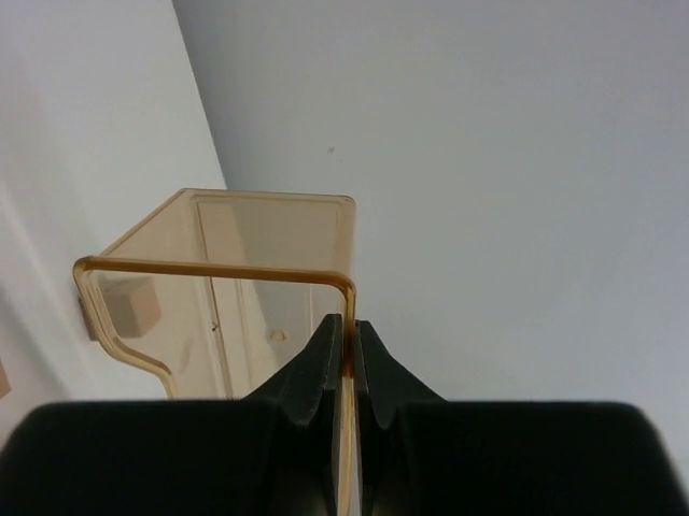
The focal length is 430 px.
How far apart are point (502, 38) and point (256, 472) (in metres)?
0.575

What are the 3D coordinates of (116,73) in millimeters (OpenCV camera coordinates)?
(-167, -135, 298)

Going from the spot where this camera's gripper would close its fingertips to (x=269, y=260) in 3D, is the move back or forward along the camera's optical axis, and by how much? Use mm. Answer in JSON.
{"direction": "back", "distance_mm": 19}

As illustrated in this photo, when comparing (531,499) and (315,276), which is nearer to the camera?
(531,499)

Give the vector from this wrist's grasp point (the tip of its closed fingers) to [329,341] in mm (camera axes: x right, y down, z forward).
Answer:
(-3, -1, -38)

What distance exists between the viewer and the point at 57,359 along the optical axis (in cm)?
22.3

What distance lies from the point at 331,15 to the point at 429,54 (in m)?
0.124

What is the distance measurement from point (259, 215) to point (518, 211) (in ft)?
1.803

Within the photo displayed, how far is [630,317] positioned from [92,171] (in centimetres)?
82.9

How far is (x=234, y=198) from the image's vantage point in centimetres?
17.5

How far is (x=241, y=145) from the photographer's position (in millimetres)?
573

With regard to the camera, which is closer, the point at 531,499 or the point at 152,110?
the point at 531,499

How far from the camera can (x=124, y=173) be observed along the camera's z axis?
11.83 inches

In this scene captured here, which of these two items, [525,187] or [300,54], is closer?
[300,54]

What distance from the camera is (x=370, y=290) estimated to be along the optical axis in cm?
72.9

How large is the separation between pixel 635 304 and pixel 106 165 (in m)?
0.806

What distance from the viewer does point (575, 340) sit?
78.2 cm

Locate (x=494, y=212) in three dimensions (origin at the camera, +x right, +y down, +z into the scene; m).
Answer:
(0.213, -0.076, 0.632)

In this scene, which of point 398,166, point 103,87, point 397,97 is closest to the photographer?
point 103,87

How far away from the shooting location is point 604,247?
0.659 metres

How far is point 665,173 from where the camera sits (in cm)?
58.0

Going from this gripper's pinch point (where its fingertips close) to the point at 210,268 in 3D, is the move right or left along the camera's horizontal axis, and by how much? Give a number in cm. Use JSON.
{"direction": "left", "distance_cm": 3.9}

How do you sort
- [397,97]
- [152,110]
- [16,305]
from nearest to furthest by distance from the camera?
1. [16,305]
2. [152,110]
3. [397,97]

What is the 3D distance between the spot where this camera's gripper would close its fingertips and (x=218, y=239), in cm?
5.2

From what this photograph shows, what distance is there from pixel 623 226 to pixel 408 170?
34.1cm

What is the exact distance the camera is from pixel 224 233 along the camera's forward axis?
0.147 m

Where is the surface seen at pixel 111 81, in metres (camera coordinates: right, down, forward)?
(-0.167, -0.127, 0.291)
